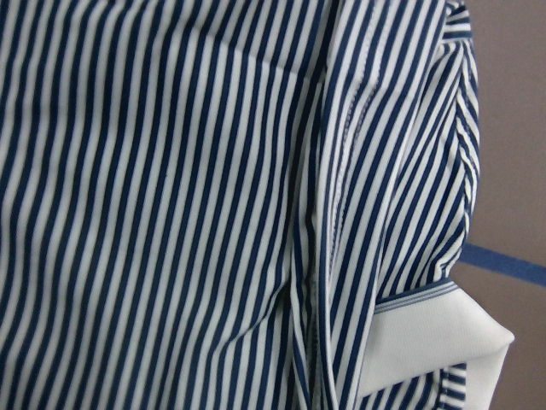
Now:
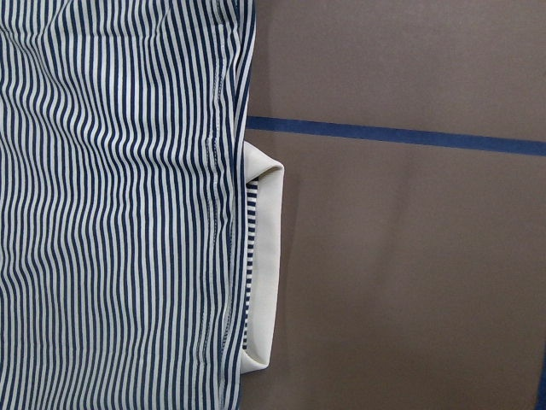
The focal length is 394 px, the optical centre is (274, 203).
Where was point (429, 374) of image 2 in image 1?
out of view
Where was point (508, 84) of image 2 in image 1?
out of view
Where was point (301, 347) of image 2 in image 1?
out of view
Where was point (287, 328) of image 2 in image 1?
out of view
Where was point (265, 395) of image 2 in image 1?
out of view
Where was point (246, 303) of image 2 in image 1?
out of view
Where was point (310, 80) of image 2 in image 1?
out of view
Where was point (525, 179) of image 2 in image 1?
out of view
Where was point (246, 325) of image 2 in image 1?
out of view
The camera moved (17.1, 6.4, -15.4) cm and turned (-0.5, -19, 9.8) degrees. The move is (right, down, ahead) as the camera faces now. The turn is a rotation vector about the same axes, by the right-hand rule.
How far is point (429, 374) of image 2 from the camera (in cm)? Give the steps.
Match in image 1: out of view, so can't triangulate
Depth by eye ≈ 29.5 cm
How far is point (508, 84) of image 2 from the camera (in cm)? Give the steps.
Match in image 1: out of view, so can't triangulate
Depth by eye ≈ 27.8 cm
